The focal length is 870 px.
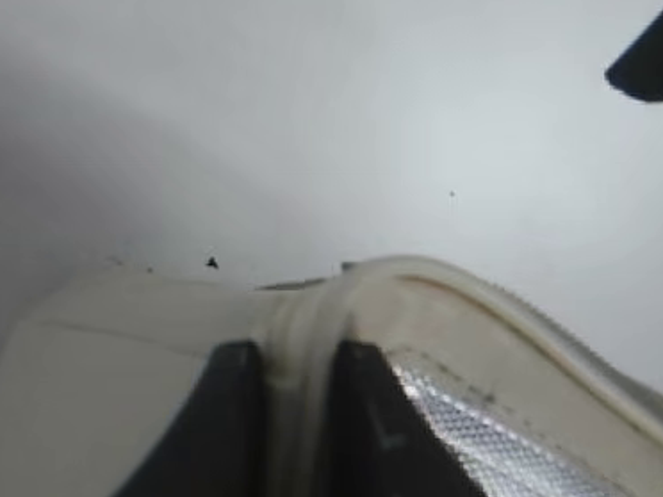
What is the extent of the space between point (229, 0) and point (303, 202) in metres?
0.07

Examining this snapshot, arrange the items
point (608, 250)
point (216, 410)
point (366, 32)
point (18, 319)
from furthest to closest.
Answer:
point (608, 250), point (366, 32), point (18, 319), point (216, 410)

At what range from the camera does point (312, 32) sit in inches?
11.37

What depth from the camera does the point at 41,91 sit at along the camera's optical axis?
24.6 cm

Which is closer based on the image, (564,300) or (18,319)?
(18,319)

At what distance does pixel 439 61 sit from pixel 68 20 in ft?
0.43

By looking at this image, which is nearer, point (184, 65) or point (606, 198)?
point (184, 65)

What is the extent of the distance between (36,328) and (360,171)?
11.6 cm

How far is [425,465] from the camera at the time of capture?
0.294 feet

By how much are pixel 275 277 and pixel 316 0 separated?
0.309 feet

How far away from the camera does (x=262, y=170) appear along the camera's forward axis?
0.28 meters

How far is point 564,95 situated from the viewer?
33.8 cm

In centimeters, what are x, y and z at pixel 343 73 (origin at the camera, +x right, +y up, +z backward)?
(0.4, 5.9, -29.3)

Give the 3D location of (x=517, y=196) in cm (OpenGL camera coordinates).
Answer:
(6.8, 1.9, -32.5)

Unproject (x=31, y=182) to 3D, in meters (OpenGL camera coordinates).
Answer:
(-0.085, 0.019, -0.244)

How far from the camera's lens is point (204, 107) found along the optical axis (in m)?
0.27

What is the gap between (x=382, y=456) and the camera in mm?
91

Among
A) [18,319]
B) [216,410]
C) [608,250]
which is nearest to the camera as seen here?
[216,410]

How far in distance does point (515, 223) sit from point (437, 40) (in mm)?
72

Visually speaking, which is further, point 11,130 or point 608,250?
point 608,250

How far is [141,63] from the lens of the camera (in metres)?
0.26

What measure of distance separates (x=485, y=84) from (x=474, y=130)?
18 mm

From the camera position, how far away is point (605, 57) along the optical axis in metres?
0.35
